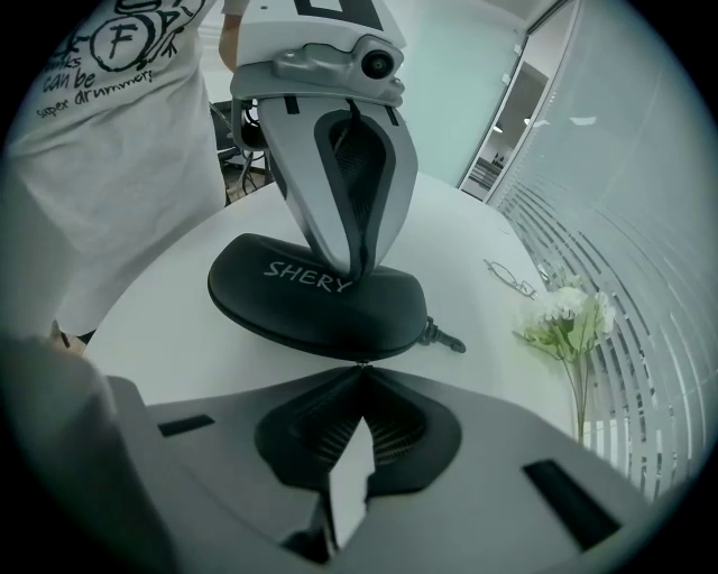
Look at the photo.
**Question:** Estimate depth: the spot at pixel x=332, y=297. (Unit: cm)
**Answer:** The spot at pixel x=332, y=297 sits about 8 cm away.

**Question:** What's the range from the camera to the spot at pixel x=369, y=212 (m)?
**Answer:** It's 0.08 m away.

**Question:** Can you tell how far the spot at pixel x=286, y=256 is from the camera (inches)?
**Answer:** About 4 in.

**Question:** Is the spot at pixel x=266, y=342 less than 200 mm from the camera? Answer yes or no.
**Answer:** Yes

